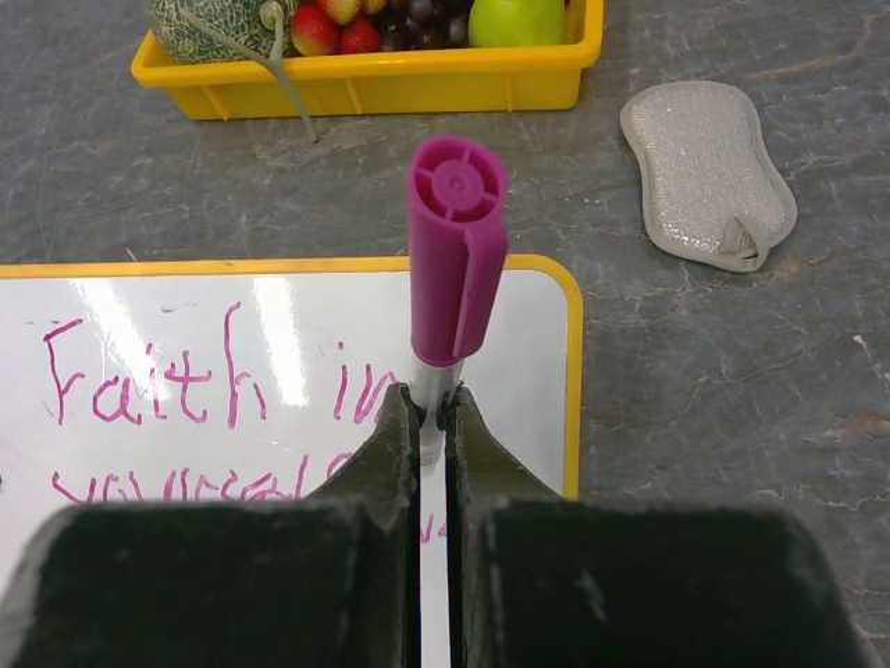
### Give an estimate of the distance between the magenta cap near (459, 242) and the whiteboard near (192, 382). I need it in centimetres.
20 centimetres or so.

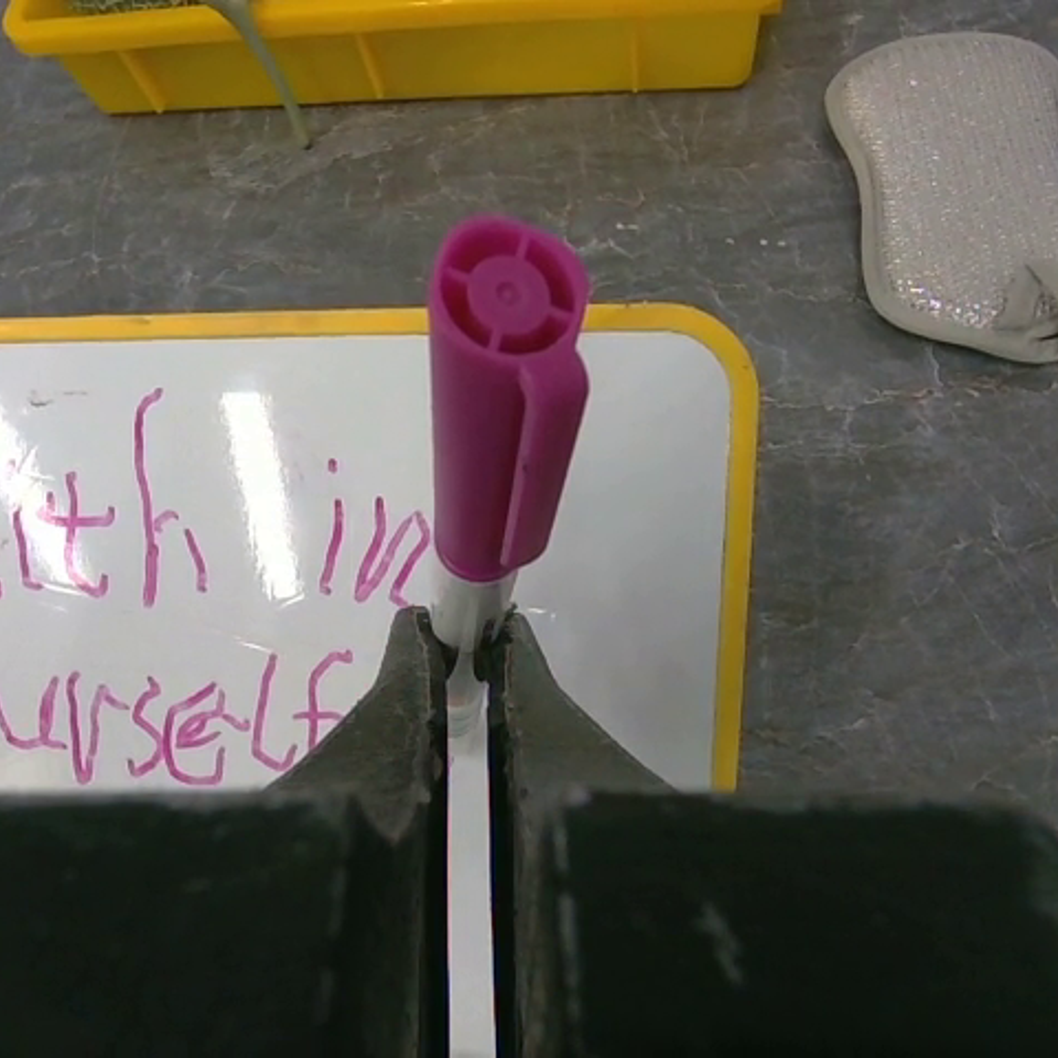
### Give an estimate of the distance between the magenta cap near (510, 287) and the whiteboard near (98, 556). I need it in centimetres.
18 centimetres or so.

